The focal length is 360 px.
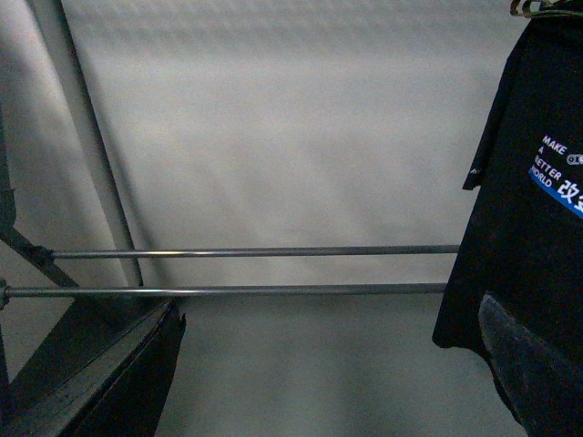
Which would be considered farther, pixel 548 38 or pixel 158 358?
pixel 548 38

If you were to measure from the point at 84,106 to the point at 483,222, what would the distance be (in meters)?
1.21

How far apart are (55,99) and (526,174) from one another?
125.8 centimetres

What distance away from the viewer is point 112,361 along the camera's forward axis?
7.4 cm

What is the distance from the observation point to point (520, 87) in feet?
1.90

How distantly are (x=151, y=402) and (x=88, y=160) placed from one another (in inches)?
52.34

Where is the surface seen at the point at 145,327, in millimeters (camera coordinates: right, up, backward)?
(-34, -25, -85)

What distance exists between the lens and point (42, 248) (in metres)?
1.29

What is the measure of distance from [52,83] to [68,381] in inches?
50.45

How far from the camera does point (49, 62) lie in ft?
3.40

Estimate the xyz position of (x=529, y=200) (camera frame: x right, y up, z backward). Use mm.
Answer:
(421, 39, -636)

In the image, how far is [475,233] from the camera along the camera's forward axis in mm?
736

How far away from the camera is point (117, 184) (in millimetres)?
1306

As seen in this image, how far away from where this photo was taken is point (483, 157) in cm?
66.1

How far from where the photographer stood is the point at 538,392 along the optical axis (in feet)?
0.26

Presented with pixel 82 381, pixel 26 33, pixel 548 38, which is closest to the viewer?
pixel 82 381

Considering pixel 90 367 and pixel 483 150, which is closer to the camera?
pixel 90 367
